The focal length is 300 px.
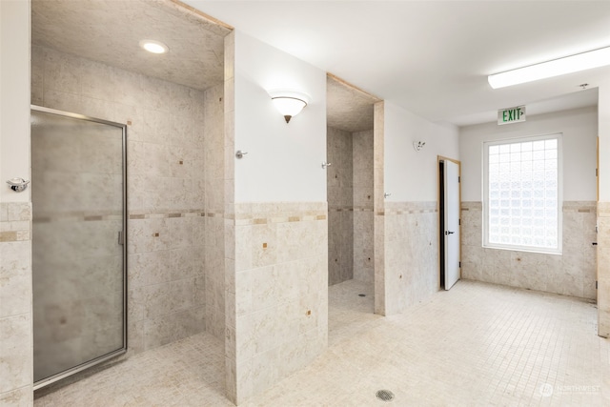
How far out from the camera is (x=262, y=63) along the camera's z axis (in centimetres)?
218

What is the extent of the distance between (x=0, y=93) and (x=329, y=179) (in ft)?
13.0

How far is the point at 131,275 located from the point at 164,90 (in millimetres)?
1702

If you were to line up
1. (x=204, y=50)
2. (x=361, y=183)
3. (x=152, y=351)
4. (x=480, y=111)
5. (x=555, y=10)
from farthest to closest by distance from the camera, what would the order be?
(x=361, y=183), (x=480, y=111), (x=152, y=351), (x=204, y=50), (x=555, y=10)

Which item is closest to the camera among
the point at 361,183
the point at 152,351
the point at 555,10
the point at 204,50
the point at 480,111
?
the point at 555,10

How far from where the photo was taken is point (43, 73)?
7.22ft

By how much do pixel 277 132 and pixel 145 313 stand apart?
6.52 feet

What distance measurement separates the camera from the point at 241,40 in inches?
80.5

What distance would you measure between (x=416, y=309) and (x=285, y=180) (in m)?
2.54

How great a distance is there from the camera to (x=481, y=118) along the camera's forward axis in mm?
4555

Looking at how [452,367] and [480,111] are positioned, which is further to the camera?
[480,111]

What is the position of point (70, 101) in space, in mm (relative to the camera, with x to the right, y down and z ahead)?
(-1795, -779, 2324)

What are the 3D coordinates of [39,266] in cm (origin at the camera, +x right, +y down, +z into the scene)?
(-177, 42, 202)

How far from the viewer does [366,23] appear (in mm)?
1958

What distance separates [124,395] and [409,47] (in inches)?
127

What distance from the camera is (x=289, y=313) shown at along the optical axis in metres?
2.36

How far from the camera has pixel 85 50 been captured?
225cm

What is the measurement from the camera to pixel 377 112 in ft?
11.5

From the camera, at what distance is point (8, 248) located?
1.35m

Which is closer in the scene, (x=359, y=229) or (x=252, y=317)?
(x=252, y=317)

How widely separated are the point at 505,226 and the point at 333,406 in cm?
419

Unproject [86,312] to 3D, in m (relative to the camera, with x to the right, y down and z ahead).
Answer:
(-1.65, 0.82, 2.29)

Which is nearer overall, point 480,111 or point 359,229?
point 480,111
